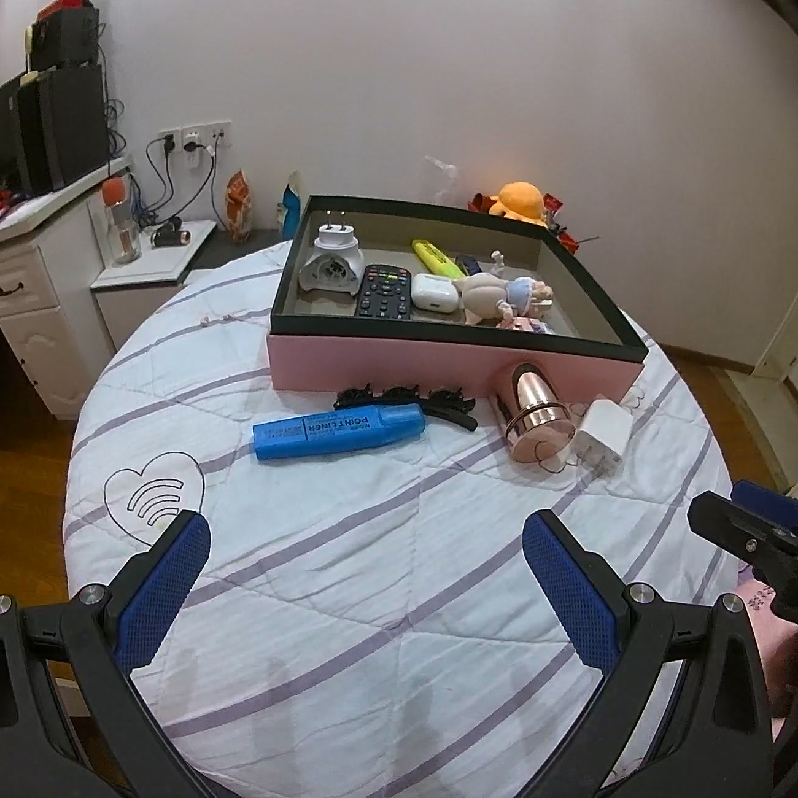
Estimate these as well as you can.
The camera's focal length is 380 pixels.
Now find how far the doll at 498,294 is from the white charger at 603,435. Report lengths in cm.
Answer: Around 14.0cm.
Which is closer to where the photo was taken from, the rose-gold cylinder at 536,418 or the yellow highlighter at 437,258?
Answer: That's the rose-gold cylinder.
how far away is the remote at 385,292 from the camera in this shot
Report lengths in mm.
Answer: The depth is 306mm.
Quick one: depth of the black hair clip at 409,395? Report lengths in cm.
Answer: Depth: 24.6cm.
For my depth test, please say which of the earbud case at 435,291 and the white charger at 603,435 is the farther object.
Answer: The earbud case.
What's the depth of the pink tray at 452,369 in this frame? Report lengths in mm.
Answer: About 240mm from the camera.
